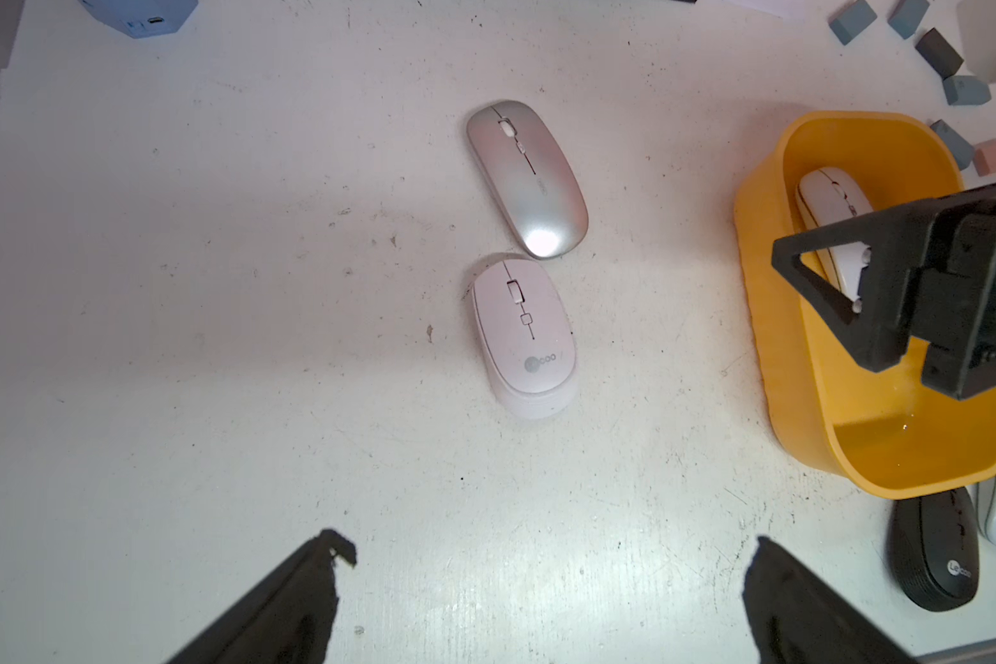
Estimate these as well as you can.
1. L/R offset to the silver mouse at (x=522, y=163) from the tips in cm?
1.1 centimeters to the left or so.
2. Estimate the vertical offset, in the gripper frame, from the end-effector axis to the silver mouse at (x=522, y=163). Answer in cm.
Move the gripper 4.6 centimeters up.
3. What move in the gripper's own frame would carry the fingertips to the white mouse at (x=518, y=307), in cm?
The gripper should go 1.2 centimeters to the left, 2.6 centimeters down and 18.5 centimeters forward.
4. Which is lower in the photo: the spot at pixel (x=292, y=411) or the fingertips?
In the photo, the fingertips appear lower than the spot at pixel (x=292, y=411).
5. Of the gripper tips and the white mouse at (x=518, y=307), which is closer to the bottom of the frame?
The gripper tips are closer to the bottom edge than the white mouse at (x=518, y=307).
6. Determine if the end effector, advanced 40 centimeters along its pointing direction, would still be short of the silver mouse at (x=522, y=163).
No.
